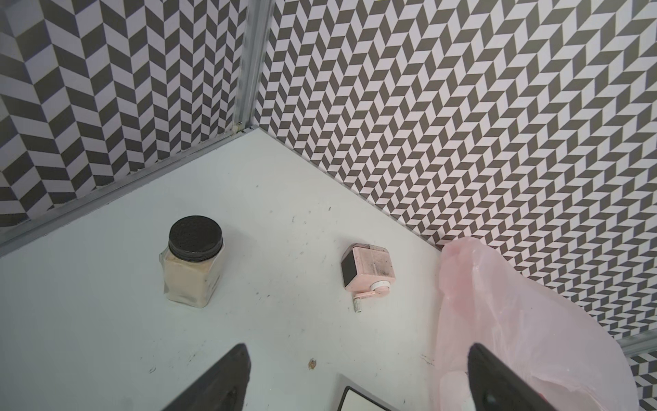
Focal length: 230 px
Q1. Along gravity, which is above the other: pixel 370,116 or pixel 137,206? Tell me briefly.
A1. The one that's higher is pixel 370,116.

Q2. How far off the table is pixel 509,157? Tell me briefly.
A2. Relative to the table, the height of pixel 509,157 is 260 millimetres.

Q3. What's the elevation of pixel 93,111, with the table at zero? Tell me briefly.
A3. Measured up from the table, pixel 93,111 is at 72 millimetres.

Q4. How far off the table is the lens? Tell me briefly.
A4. The lens's height over the table is 315 millimetres.

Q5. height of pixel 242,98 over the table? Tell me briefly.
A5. Relative to the table, the height of pixel 242,98 is 53 millimetres.

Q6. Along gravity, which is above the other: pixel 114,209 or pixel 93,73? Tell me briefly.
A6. The one that's higher is pixel 93,73.

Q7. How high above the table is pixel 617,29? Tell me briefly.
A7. Pixel 617,29 is 463 millimetres above the table.

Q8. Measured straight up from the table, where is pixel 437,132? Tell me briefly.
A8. Measured up from the table, pixel 437,132 is at 222 millimetres.

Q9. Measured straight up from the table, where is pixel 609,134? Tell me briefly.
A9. Pixel 609,134 is 376 millimetres above the table.

